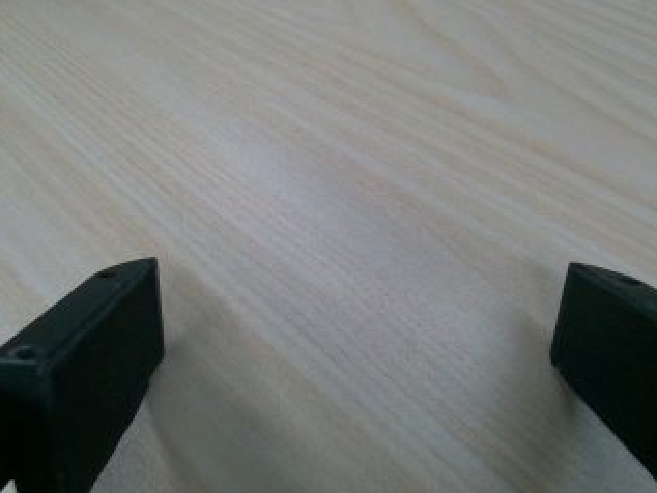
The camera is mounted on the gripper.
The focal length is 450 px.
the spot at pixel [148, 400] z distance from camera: 9.7 cm
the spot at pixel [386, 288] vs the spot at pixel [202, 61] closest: the spot at pixel [386, 288]
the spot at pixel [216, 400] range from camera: 9.7 cm
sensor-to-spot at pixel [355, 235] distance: 11.6 cm
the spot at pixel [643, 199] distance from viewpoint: 12.3 cm
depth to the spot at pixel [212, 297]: 10.7 cm
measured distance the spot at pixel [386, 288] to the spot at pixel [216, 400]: 4.6 cm
